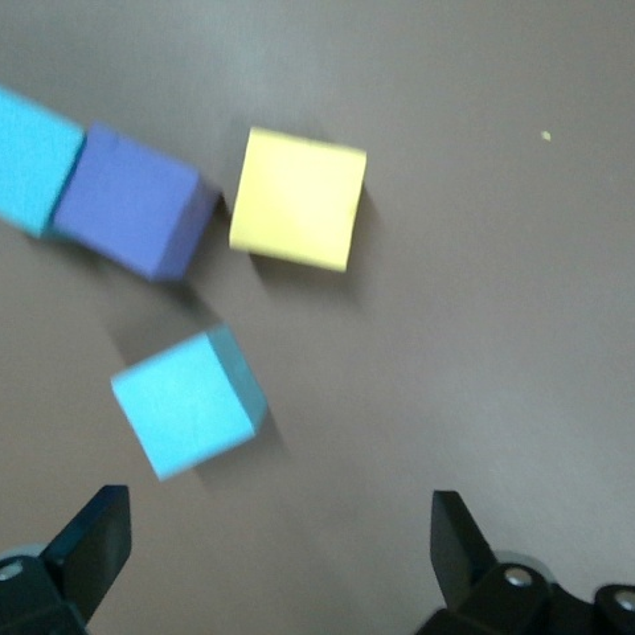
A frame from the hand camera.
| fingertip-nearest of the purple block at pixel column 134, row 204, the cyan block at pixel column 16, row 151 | The purple block. |
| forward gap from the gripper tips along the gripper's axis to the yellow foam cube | 108mm. |
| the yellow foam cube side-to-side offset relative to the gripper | 3mm right. |
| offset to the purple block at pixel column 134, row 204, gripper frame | 83mm left / 115mm up / 112mm forward. |
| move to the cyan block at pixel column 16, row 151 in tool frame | 144mm left / 142mm up / 112mm forward. |
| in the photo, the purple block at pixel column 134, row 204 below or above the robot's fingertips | Above. |
